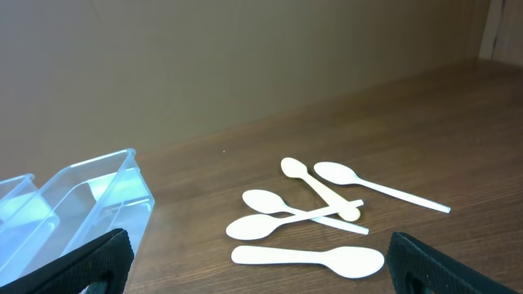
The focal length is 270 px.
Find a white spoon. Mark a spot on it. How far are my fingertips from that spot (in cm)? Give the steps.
Where the fingertips would meet: pixel (258, 243), depth ≈ 9.5 cm
White spoon: pixel (337, 172), depth ≈ 38.7 cm
Forward = object depth − fingertip depth = 38.7 − 9.5 = 29.2 cm
Right of the fingertips ≈ 11.4 cm
Down from the fingertips ≈ 0.4 cm
Distance = √(forward² + right² + down²) = √(29.2² + 11.4² + 0.4²) = 31.3 cm
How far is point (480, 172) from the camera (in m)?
0.32
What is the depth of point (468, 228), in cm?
26.6
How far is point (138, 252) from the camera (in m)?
0.36
